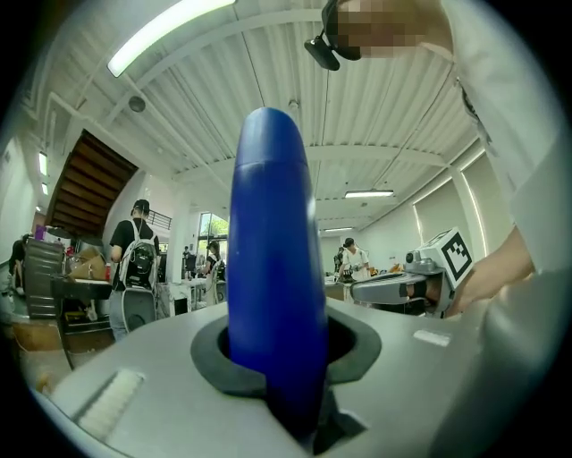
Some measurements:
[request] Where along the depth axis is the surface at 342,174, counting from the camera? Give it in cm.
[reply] 266.2 cm
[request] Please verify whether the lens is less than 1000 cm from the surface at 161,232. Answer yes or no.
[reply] yes
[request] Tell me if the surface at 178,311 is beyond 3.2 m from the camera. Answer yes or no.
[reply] no
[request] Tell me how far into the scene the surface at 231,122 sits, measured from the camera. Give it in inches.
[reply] 56.0 in
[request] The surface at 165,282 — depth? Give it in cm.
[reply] 187.3 cm
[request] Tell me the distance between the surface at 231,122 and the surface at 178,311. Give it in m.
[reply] 2.873 m
